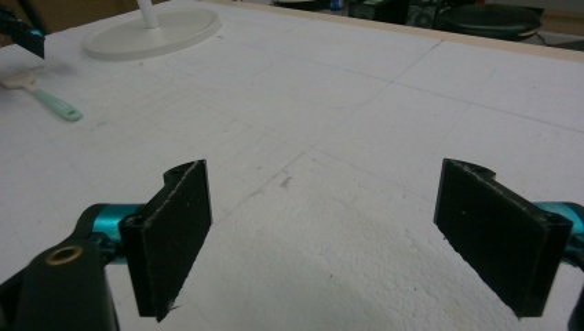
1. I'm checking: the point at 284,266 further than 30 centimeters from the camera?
No
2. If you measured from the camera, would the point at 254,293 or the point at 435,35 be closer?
The point at 254,293
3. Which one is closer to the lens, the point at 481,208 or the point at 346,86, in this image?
The point at 481,208
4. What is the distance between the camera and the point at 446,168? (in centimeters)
9.9 centimeters
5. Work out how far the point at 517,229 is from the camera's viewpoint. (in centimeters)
7.1 centimeters
